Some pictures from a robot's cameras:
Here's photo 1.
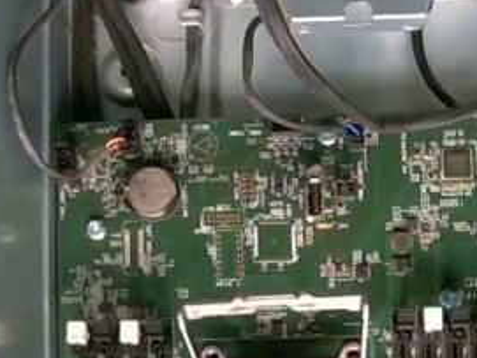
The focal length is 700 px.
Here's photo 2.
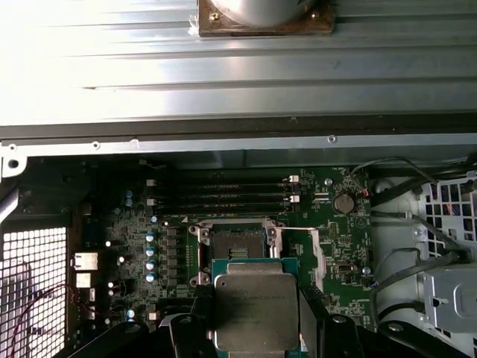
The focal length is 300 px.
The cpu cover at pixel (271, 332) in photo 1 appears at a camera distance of 27.6 cm.
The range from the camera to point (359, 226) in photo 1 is 27.8 cm.
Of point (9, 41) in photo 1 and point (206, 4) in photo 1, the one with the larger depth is point (206, 4) in photo 1.
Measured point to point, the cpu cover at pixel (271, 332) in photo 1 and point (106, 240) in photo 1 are 7.7 cm apart.
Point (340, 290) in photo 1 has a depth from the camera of 27.5 cm.
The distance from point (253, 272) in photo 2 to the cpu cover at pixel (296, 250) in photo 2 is 17.1 cm.
